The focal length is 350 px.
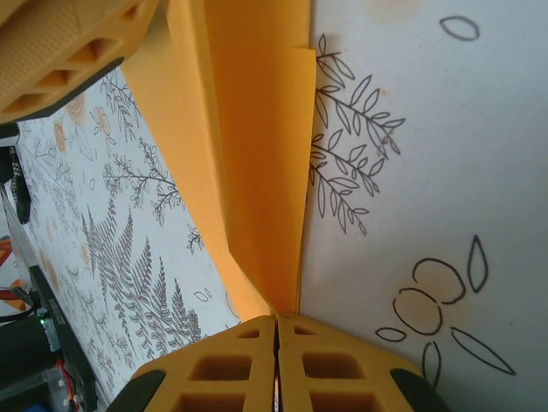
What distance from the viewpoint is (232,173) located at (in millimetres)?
83

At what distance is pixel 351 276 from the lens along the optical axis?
7.4cm

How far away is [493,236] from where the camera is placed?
0.052 meters

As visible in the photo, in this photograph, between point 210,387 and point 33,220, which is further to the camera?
point 33,220

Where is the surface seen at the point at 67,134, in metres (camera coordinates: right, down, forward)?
(-0.124, -0.043, 0.205)

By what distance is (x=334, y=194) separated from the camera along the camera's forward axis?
0.073 meters

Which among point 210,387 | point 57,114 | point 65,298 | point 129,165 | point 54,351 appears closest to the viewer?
point 210,387

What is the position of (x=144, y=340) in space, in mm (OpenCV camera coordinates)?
(-71, 74, 189)

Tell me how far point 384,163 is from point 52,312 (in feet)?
1.421

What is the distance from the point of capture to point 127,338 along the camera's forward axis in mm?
212

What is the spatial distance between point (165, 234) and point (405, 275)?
0.100 metres

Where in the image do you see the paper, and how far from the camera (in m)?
[257,154], 0.081 m

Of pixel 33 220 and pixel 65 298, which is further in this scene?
pixel 33 220

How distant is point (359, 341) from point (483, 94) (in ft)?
0.176

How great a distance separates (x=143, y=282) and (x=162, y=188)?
62 millimetres

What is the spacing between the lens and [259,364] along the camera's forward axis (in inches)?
2.61

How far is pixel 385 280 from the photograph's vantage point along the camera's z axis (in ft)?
0.224

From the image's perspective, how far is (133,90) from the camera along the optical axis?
118 millimetres
